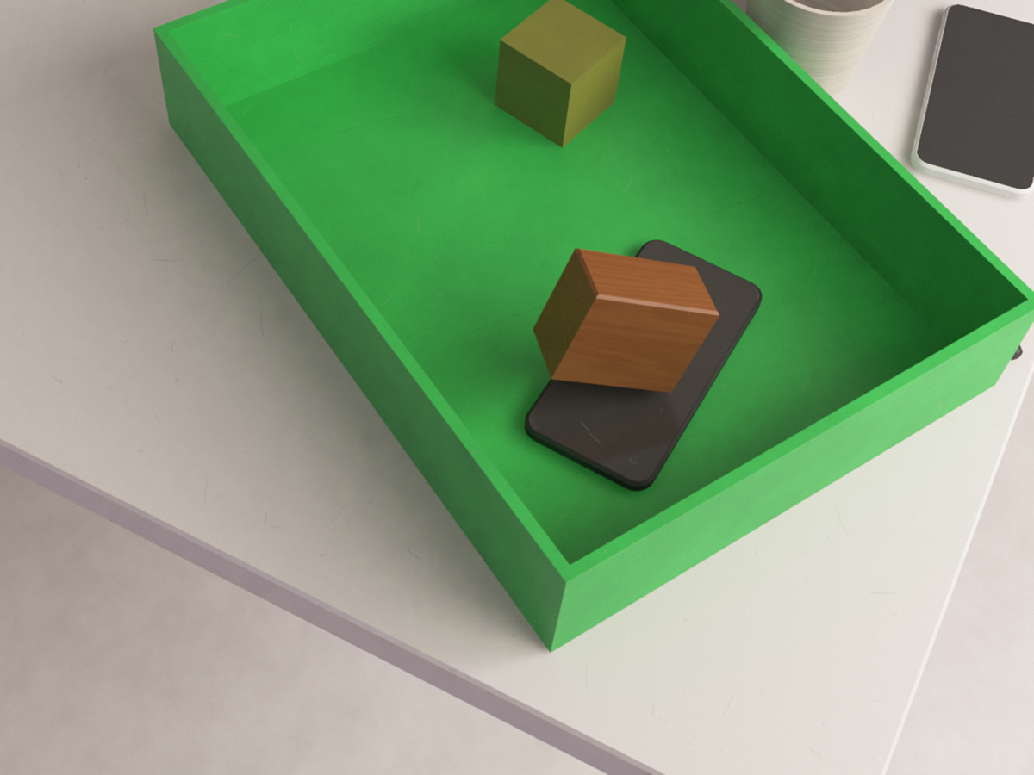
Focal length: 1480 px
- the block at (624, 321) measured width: 8.4cm
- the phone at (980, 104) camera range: 92.7cm
